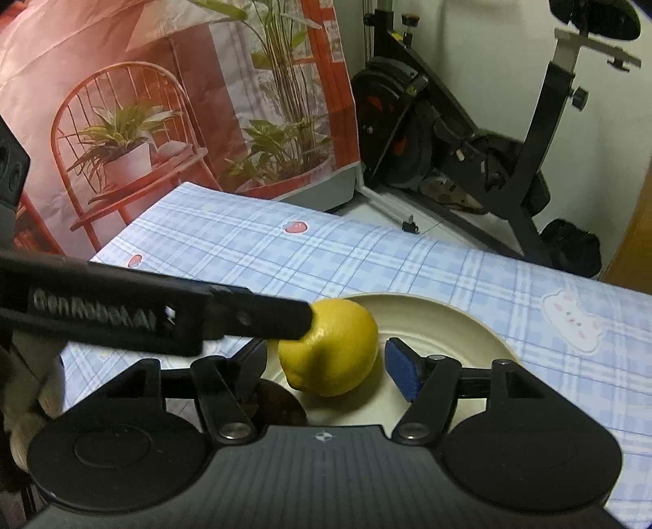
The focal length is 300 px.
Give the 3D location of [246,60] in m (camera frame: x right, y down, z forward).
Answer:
(-0.207, -0.561, 0.665)

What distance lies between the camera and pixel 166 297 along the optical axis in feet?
0.234

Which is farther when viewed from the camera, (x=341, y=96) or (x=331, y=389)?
(x=341, y=96)

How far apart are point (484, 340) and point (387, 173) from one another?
40.58 inches

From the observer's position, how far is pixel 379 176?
1138 mm

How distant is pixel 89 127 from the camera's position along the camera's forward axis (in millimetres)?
532

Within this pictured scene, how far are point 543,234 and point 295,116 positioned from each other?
2.789 feet

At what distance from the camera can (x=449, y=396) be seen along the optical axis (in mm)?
70

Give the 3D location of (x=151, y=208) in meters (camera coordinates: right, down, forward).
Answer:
(-0.293, -0.101, 0.453)

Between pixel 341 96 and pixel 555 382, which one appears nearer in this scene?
pixel 555 382

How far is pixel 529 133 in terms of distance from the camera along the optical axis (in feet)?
1.762

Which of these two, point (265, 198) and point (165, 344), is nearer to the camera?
point (165, 344)

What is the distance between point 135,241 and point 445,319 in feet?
1.358

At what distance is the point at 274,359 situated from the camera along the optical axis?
0.191 meters

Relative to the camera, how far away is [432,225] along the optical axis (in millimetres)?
1025

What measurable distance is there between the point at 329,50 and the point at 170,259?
79.6 centimetres

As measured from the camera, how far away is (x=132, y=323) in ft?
0.216
